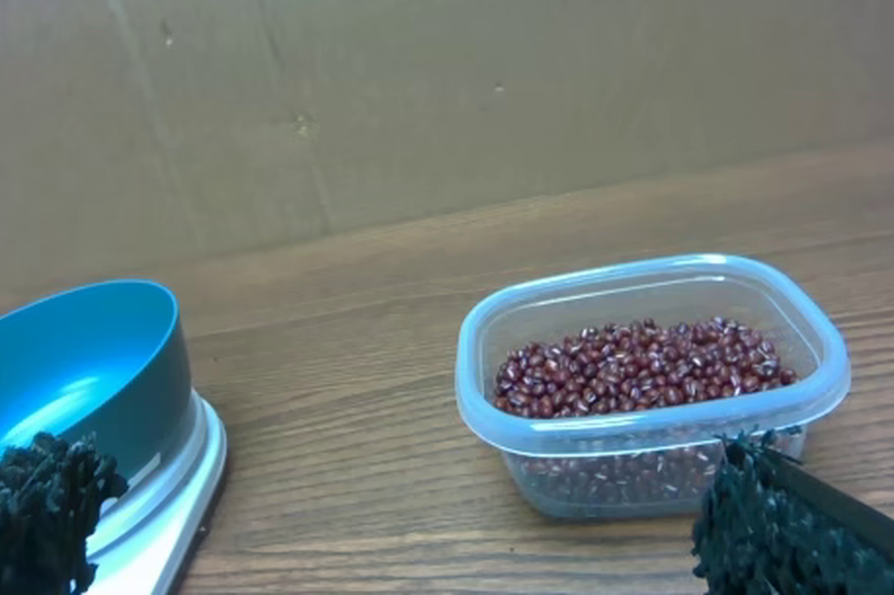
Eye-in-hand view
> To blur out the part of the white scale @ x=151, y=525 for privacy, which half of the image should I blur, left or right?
Left
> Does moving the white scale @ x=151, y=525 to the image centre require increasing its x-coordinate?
Yes
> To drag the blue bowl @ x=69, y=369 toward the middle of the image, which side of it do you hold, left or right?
Right
